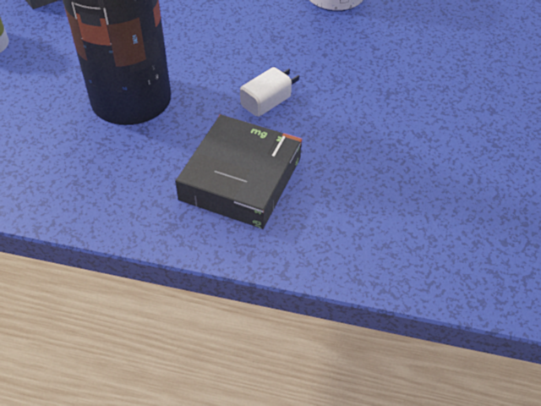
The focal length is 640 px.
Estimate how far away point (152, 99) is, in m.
0.572
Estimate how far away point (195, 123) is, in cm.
58.5
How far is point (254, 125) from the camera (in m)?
0.548
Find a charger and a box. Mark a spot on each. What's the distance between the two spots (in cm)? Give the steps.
Charger: pixel (266, 90), depth: about 57.9 cm
Box: pixel (239, 171), depth: about 51.4 cm
Gap in the image plane: about 7.9 cm
Depth gap = 57.9 - 51.4 = 6.5 cm
Distance = sqrt(gap in the image plane^2 + depth gap^2) = sqrt(7.9^2 + 6.5^2) = 10.2 cm
